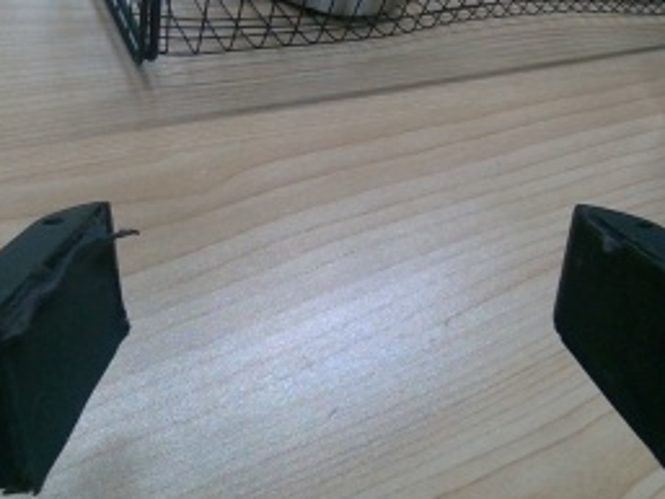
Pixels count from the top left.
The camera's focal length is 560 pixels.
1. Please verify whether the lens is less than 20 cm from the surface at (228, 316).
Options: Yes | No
Yes
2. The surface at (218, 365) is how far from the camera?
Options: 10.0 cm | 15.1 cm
15.1 cm
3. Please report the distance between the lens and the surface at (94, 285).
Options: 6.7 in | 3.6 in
3.6 in
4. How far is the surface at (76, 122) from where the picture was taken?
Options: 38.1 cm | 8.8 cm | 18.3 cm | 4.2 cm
18.3 cm
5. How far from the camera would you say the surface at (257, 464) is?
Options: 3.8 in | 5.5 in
5.5 in
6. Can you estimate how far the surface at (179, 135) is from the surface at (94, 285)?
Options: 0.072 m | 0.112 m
0.112 m
